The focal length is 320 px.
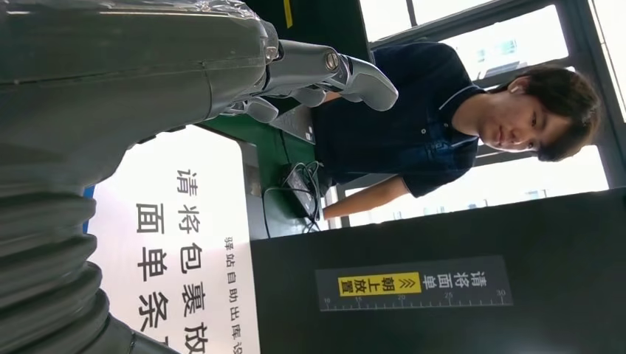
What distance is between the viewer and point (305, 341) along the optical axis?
0.397 m

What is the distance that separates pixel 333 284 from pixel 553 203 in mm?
251

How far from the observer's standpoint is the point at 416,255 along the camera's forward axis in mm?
356

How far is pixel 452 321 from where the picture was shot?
0.334 metres

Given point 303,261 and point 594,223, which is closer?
point 594,223

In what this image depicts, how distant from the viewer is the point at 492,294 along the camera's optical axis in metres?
0.322

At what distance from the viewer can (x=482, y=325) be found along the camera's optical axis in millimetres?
323

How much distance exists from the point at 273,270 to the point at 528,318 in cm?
29.0

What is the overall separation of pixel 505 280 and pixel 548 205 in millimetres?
86

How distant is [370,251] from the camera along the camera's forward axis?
378 mm

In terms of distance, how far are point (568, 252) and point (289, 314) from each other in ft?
1.029

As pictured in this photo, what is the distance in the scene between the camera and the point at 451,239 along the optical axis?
0.344 m

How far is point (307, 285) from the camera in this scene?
1.327 feet

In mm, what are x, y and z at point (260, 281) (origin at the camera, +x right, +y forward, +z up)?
(-74, 432, -138)

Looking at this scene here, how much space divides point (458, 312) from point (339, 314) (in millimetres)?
133

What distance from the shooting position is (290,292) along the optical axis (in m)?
0.413

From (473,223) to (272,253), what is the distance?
0.818ft

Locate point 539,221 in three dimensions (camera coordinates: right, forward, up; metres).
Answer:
(0.225, 0.314, -0.042)

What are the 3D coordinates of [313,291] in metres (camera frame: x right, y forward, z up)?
(-0.002, 0.401, -0.141)
